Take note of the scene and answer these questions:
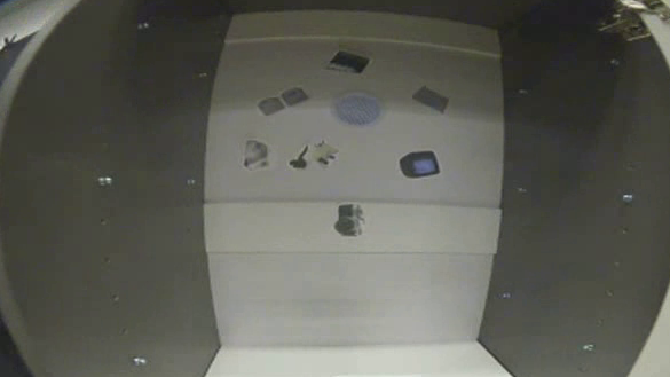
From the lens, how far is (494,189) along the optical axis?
0.436 metres

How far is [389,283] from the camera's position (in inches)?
17.32

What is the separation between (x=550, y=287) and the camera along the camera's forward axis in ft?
0.964

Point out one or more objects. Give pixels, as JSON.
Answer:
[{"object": "metal hinge", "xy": [631, 13]}, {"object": "open grey cabinet", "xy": [104, 204]}]

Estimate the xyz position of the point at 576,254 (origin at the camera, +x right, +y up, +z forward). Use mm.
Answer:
(201, -51, 264)

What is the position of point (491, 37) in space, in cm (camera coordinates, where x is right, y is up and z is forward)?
(19.5, 24.8, 43.8)

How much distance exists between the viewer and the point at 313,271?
0.439 meters

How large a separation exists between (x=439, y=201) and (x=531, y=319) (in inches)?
7.57

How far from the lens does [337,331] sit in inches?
17.21

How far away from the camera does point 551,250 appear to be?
11.95 inches

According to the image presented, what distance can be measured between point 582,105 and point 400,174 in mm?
228

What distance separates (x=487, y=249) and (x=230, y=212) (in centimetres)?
31.7

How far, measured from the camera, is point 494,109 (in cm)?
43.7

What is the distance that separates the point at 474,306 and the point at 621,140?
1.040 ft

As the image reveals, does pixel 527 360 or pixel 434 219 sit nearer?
pixel 527 360

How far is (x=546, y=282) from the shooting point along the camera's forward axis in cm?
30.2

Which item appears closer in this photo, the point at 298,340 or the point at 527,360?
the point at 527,360
